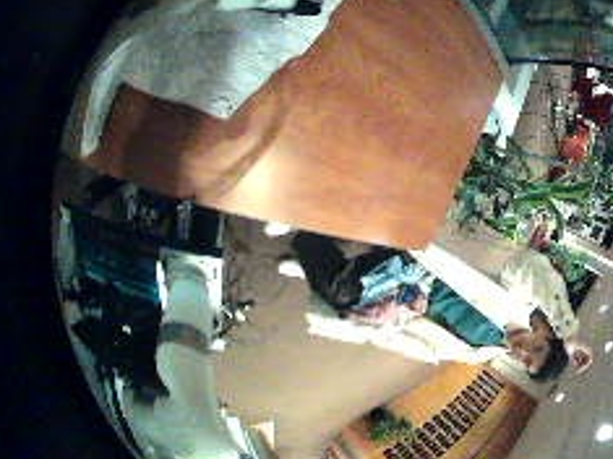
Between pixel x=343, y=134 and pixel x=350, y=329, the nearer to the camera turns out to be pixel x=343, y=134.
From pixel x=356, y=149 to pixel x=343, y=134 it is 35 millimeters.
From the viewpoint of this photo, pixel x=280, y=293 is 1377 millimeters away.
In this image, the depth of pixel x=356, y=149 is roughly 312 millimeters.
